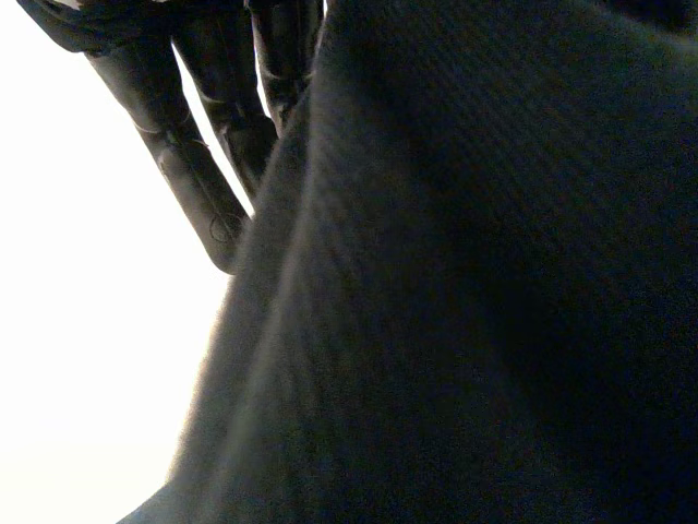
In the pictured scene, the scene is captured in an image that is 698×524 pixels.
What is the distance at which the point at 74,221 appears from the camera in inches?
22.41

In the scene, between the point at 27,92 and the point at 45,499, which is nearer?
the point at 45,499

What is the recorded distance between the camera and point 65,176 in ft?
1.93

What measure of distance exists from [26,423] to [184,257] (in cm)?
26.1

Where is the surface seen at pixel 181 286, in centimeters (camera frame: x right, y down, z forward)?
(-23.1, 2.9, 58.6)

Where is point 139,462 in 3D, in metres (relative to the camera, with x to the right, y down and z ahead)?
(-0.245, 0.228, 0.493)

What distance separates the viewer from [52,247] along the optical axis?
548mm

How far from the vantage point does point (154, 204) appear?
616 mm

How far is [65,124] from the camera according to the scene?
61.5 cm

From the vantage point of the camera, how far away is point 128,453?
19.40 inches

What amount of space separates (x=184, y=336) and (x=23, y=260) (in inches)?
8.58

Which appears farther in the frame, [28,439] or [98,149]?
[98,149]

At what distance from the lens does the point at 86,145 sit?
61.5 cm

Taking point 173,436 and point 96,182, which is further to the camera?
point 96,182

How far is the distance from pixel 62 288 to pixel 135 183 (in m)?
0.18

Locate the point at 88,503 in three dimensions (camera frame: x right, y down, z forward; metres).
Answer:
(-0.285, 0.260, 0.463)

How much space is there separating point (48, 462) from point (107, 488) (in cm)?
6.9

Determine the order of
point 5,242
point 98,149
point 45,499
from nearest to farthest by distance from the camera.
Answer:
point 45,499 < point 5,242 < point 98,149

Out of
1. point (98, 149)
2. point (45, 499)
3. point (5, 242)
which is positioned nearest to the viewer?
point (45, 499)

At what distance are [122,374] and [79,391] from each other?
0.157 ft

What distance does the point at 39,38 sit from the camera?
65.2cm

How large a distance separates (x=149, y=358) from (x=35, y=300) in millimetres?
152

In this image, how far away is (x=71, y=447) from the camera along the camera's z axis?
0.48m
